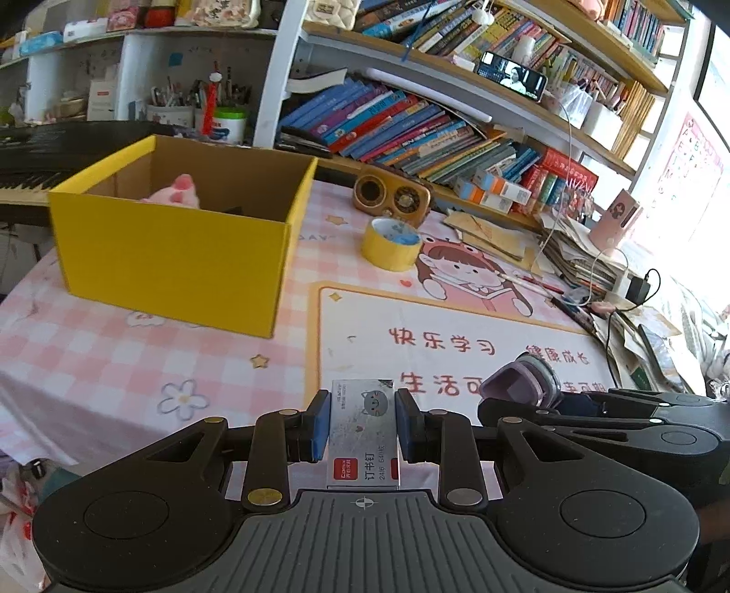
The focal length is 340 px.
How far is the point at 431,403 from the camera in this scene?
304 millimetres

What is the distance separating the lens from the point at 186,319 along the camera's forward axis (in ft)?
0.934

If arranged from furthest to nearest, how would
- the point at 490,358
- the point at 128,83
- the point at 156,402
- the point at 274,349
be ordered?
the point at 128,83 > the point at 490,358 > the point at 274,349 > the point at 156,402

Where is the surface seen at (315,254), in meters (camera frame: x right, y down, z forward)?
(-0.068, -0.080, 0.442)

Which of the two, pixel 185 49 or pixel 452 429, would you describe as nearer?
pixel 452 429

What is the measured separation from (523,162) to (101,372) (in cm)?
93.2

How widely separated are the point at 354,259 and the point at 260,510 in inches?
16.58

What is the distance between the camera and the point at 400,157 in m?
0.739

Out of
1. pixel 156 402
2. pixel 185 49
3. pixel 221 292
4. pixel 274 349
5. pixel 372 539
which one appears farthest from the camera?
pixel 185 49

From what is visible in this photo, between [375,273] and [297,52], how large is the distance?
71.0 centimetres

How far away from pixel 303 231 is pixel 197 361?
0.280 metres

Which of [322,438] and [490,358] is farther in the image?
[490,358]

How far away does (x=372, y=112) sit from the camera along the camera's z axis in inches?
26.14

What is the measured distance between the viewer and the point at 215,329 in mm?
293

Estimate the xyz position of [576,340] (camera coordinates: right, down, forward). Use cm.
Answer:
(34.5, 4.3, 48.1)

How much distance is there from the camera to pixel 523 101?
580mm

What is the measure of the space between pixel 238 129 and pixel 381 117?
0.326m

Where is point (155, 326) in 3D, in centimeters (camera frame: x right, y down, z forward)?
(-19.5, 1.1, 27.2)

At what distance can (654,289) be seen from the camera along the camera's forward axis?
617mm

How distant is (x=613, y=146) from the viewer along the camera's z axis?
0.671 meters

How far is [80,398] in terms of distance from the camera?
0.192 meters

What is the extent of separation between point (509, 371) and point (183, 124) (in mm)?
892

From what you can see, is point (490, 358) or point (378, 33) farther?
point (378, 33)
